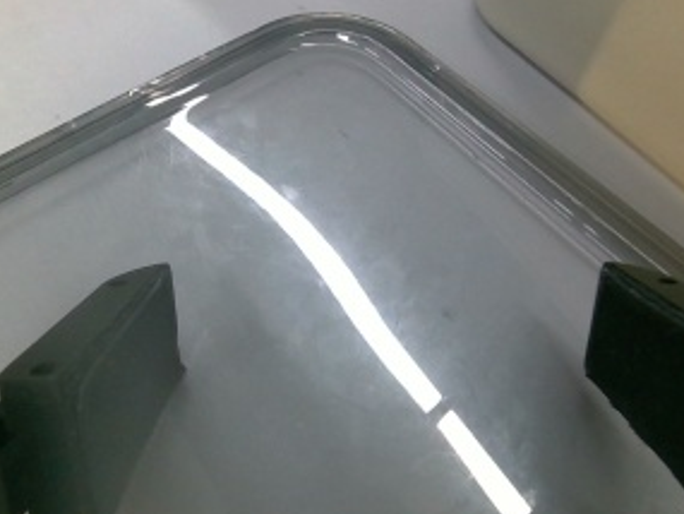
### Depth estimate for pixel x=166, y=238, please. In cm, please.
11.7 centimeters

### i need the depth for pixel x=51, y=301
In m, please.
0.109 meters

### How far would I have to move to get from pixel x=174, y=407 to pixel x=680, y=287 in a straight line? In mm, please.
89 millimeters

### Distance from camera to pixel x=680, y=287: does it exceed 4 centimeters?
yes

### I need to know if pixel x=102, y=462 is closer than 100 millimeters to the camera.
yes

